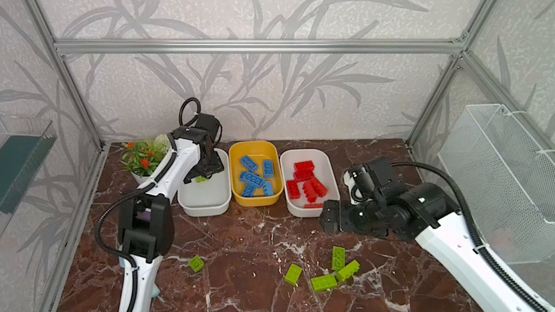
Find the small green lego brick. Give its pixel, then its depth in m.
(294, 272), 0.901 m
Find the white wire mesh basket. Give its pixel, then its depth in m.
(532, 214), 0.622 m
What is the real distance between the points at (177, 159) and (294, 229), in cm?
47.1
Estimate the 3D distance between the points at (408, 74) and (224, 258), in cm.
82.1
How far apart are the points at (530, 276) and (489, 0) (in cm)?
69.6
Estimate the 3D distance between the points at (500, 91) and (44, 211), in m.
1.277
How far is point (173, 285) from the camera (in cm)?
88.8
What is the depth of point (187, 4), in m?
0.889
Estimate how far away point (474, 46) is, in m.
0.939
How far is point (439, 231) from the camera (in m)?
0.468
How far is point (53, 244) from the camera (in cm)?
100.1
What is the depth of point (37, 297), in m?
0.911
